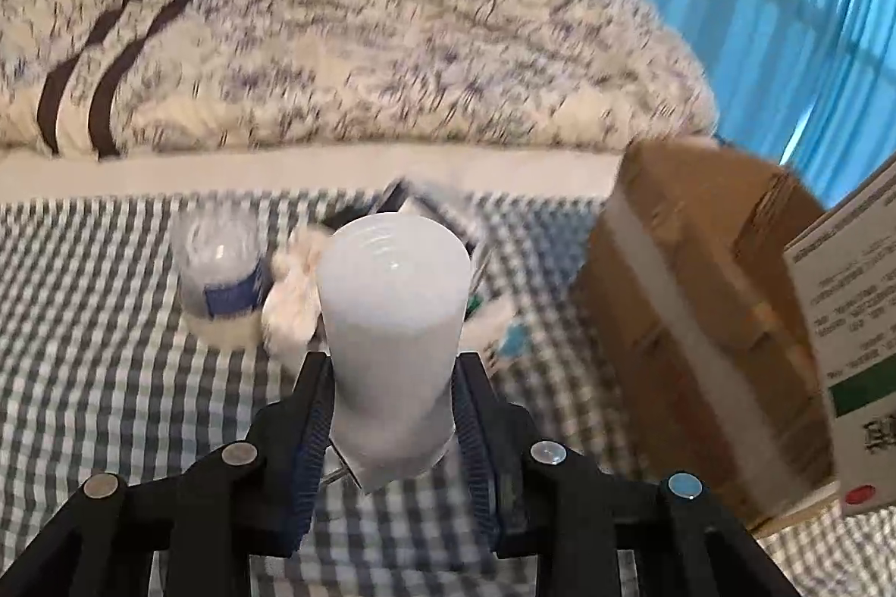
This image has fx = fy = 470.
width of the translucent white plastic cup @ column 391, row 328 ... 0.028 metres
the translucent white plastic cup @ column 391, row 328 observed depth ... 0.088 metres
